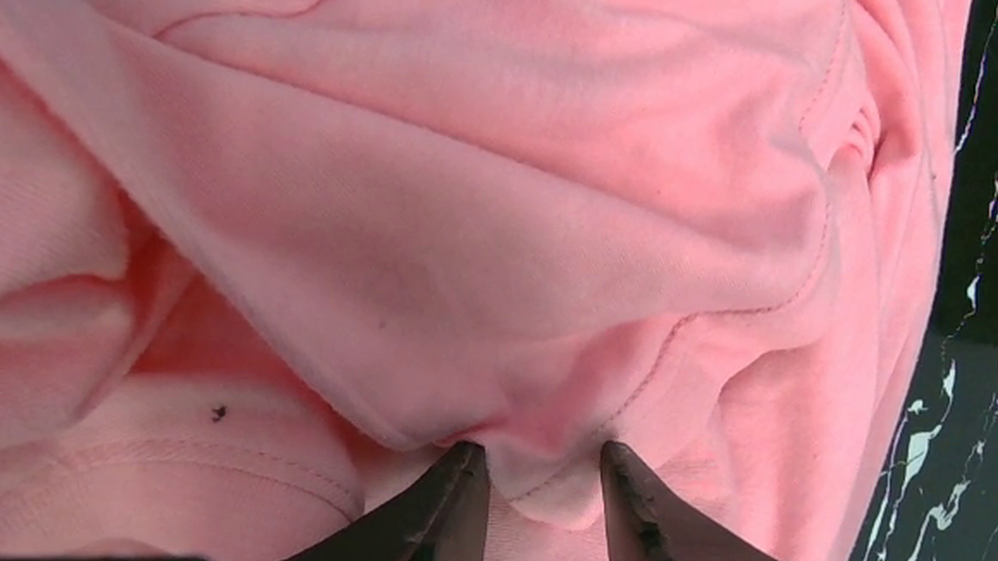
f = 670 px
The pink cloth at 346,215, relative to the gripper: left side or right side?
left

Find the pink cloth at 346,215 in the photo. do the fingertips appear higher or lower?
lower

